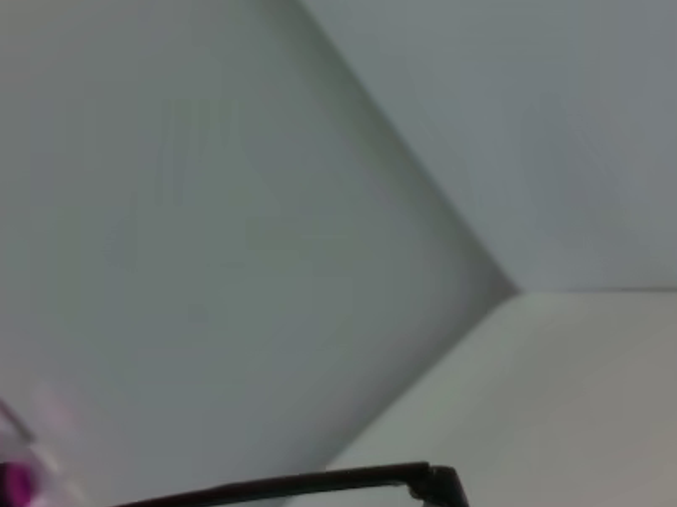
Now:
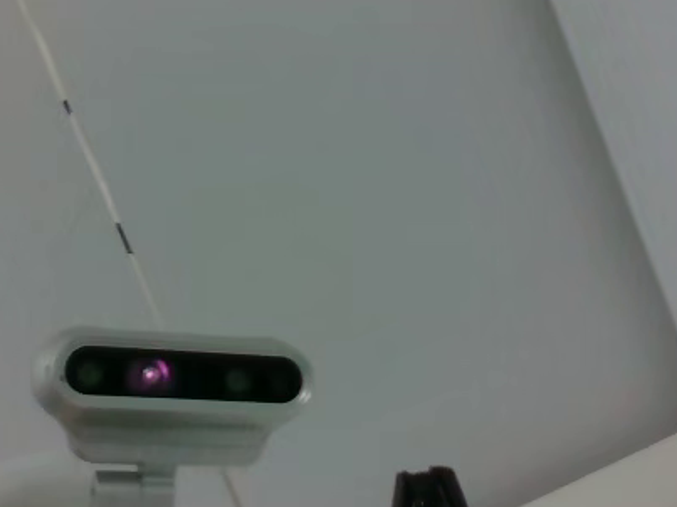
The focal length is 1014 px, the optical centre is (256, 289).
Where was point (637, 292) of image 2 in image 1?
[418, 193]
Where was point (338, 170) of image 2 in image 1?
[91, 156]
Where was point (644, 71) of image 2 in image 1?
out of view
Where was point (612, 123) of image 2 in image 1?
[346, 36]
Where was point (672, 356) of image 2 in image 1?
[467, 244]
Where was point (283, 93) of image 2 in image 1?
[7, 92]
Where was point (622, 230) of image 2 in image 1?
[387, 137]
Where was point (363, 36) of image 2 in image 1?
[74, 12]
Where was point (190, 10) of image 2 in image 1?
out of view
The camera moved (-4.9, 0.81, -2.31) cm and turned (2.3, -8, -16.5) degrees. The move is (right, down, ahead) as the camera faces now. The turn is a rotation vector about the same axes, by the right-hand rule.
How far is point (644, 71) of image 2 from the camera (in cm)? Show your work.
In image 1: out of view, so can't triangulate
Depth ≈ 70.4 cm
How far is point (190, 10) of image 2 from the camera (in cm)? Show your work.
In image 1: out of view, so can't triangulate
Depth ≈ 71.3 cm
